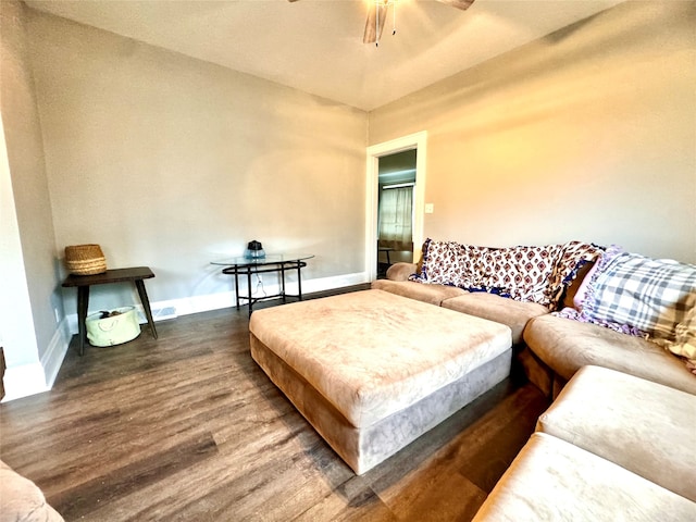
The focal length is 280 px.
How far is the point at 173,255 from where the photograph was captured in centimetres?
305

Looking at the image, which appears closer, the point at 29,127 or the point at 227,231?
the point at 29,127

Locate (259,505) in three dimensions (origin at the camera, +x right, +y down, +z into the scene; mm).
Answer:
(-334, 920, 1061)

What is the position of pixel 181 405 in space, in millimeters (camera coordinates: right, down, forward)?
(-968, 835, 1632)

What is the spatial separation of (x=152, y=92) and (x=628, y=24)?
4.09m

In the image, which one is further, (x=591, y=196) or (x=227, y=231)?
(x=227, y=231)

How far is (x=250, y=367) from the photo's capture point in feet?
6.72

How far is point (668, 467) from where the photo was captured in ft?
2.53

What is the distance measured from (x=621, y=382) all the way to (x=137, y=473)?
6.66ft

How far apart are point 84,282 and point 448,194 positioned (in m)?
3.61

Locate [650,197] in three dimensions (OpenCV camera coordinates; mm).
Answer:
(2257, -474, 2098)

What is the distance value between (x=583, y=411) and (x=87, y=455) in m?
2.05

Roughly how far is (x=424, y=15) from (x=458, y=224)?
2008 mm

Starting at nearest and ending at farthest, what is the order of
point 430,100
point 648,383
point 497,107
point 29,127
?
point 648,383 < point 29,127 < point 497,107 < point 430,100

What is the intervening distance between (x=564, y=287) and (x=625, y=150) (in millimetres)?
1169

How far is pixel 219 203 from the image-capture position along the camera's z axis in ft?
10.7

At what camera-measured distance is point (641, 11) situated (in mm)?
2055

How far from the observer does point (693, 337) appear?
4.49ft

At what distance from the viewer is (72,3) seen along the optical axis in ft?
7.20

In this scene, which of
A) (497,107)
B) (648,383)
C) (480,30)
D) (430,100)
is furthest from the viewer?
(430,100)

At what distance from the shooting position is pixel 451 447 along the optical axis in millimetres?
1326

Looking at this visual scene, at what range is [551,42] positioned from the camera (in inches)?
98.7
